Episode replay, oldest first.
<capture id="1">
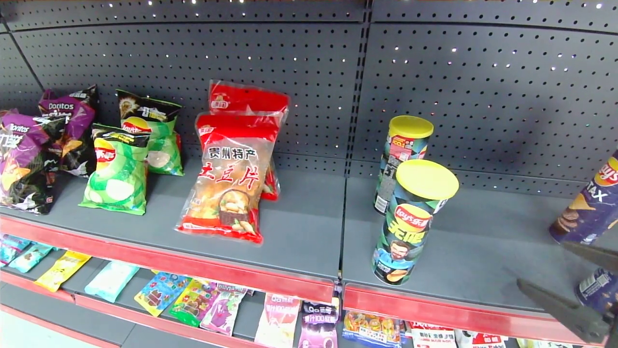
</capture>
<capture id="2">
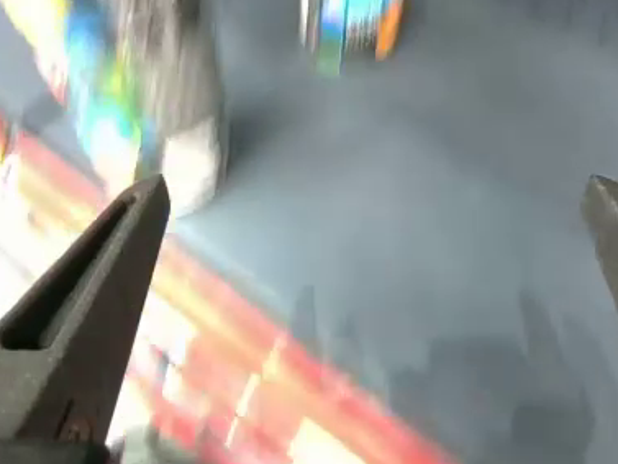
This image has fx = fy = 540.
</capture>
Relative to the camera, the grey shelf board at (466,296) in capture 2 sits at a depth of 10.1 in.
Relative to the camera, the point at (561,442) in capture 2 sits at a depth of 8.9 in.
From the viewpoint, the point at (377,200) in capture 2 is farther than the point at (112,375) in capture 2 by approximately 7.5 in.
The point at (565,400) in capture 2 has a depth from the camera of 9.2 in.
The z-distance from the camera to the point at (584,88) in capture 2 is 12.9 in.
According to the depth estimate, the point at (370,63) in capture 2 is 13.2 in from the camera.
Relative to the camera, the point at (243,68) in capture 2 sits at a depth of 13.1 in.
